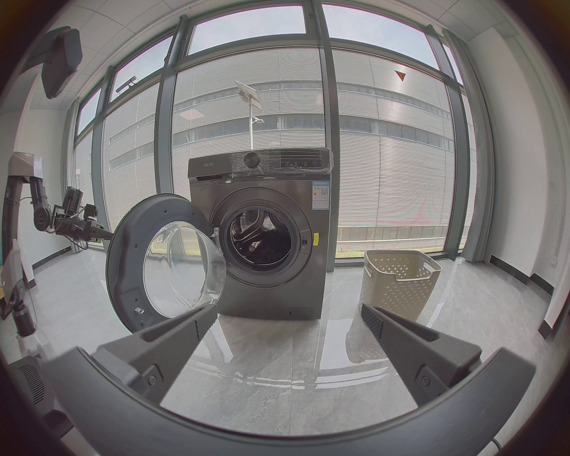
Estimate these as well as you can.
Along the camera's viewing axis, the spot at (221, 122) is 109cm out.
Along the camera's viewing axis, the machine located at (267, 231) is 69cm out.
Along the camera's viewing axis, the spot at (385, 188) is 112cm out.
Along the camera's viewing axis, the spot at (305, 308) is 72cm out.
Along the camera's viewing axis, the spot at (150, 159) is 116cm out.
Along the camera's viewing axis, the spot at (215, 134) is 112cm out.
